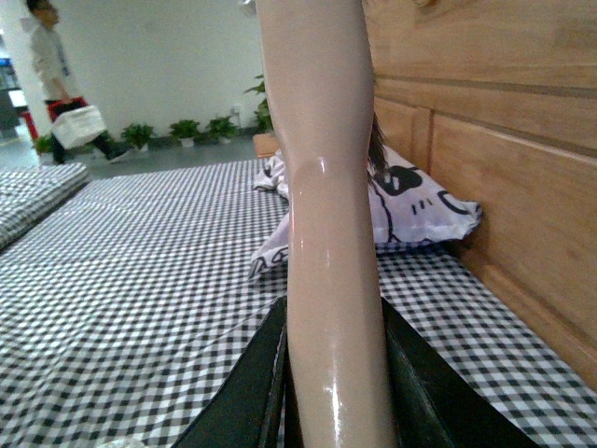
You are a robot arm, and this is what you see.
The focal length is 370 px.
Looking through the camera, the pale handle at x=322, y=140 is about 10.6 centimeters away.
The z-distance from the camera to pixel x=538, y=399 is 41.3 centimeters.
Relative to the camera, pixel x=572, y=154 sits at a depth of 43.4 centimeters.
